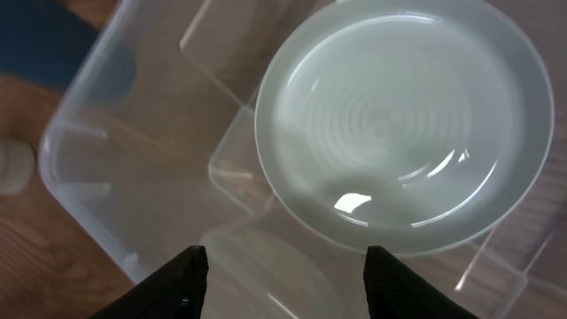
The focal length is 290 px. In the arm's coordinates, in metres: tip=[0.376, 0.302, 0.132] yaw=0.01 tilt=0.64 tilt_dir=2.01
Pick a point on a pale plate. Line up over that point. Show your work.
Pale plate: pixel (403, 115)
Going straight down, the gripper lands at: (333, 228)
Gap right in the picture ≈ 0.055 m
Gap up in the picture ≈ 0.086 m
Picture right, in the arm's axes = (cos(yaw), sin(yaw)) = (cos(0.01), sin(0.01)) = (1.000, 0.010)
Picture up, in the arm's axes = (-sin(yaw), cos(yaw)) = (-0.010, 1.000)
Move = gap right · picture right + gap up · picture up = 0.055 · (1.000, 0.010) + 0.086 · (-0.010, 1.000) = (0.054, 0.087) m
New position = tip + move = (0.376, 0.302) + (0.054, 0.087) = (0.430, 0.389) m
Distance to move = √(0.054² + 0.087²) = 0.102 m
Lined up before the move (within 0.02 m)? 0.102 ≥ 0.02, so no
